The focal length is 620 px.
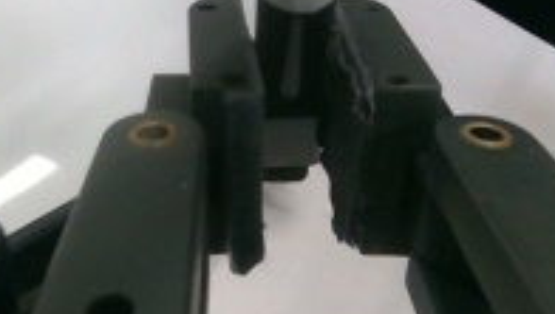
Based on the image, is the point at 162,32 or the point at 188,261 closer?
the point at 188,261

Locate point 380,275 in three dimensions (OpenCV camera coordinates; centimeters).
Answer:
(4.5, 5.2, 28.2)

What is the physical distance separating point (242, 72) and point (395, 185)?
0.028 m

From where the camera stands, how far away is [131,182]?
2.74 inches

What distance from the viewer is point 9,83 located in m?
0.174

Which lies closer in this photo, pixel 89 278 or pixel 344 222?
pixel 89 278

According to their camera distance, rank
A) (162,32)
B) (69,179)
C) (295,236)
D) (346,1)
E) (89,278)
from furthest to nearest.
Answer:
(295,236) > (162,32) > (69,179) > (346,1) > (89,278)

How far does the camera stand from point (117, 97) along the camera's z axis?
20.5 cm

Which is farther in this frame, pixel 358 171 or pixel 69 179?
pixel 69 179

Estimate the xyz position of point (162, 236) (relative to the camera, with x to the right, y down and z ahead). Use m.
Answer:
(-0.012, 0.008, 0.062)

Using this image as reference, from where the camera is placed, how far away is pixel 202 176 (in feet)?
0.238

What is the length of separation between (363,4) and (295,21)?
1.8 centimetres

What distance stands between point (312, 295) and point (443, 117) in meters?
0.185

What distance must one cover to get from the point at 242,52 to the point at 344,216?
0.098 ft

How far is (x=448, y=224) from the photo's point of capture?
0.082 metres

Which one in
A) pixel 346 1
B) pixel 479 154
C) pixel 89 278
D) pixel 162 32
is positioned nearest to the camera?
pixel 89 278

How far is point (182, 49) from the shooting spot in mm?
230

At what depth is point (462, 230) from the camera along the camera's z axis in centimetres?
7.4

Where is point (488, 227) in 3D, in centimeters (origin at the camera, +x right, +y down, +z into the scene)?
(2.2, 0.7, 6.7)

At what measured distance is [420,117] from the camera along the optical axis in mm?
86

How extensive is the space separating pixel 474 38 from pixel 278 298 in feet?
0.916

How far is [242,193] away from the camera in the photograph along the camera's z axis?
0.292ft

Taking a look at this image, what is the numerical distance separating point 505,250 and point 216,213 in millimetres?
42
